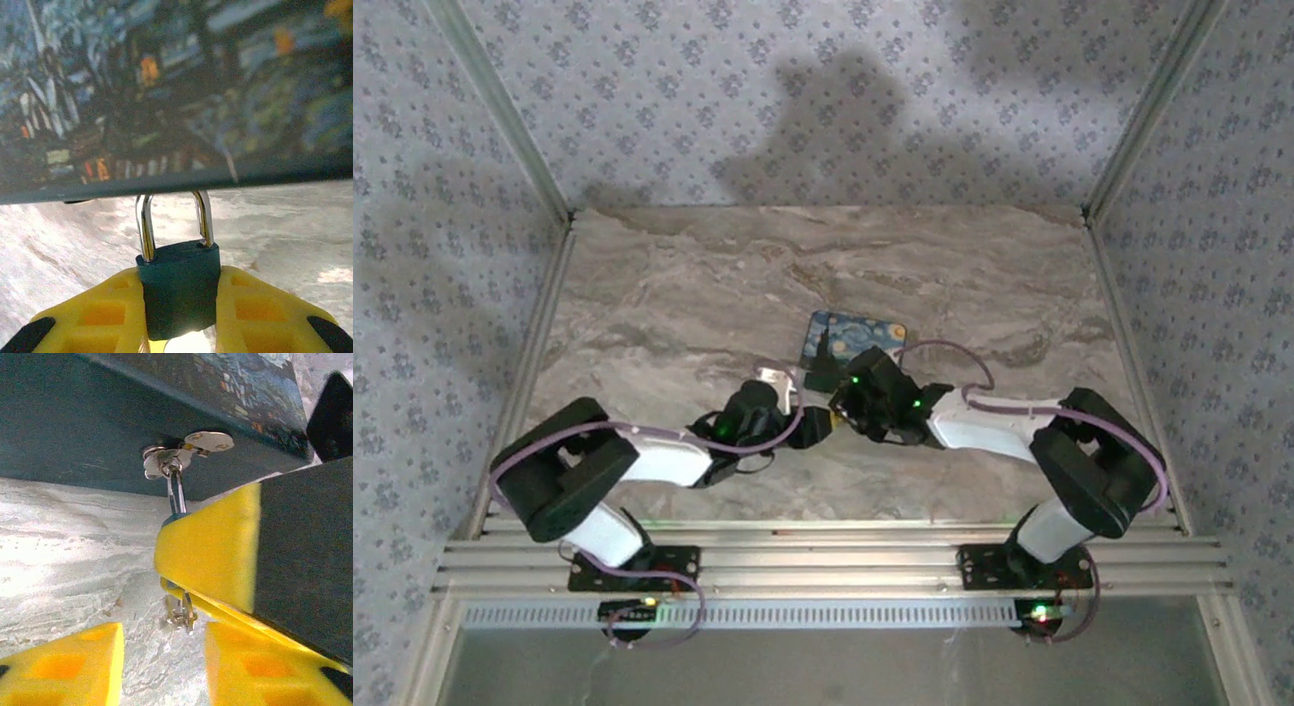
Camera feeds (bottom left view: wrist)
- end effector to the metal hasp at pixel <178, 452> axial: 3.9 cm
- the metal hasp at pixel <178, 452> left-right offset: 0.5 cm to the right
